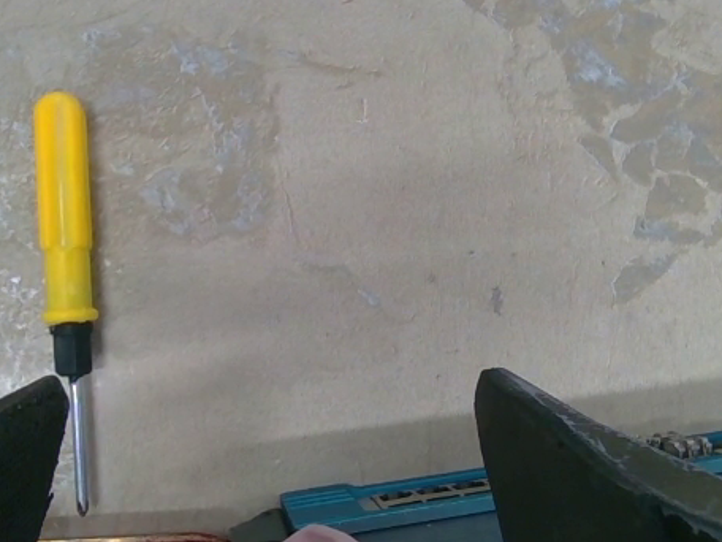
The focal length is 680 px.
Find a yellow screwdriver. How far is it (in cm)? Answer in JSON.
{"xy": [60, 119], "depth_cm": 23.6}
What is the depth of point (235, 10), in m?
0.264
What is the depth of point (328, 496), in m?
0.244
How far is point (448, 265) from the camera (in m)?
0.272
